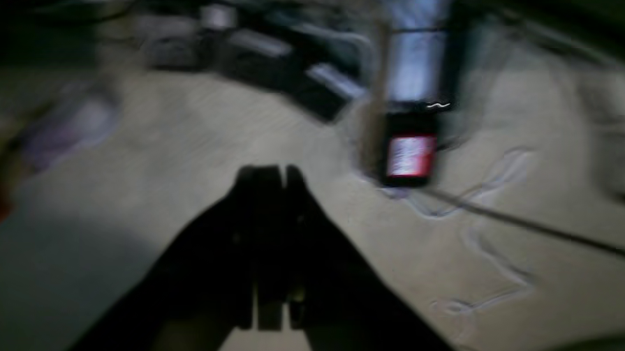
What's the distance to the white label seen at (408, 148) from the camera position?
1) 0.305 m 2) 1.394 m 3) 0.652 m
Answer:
3
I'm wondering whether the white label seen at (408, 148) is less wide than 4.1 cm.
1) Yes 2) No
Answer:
2
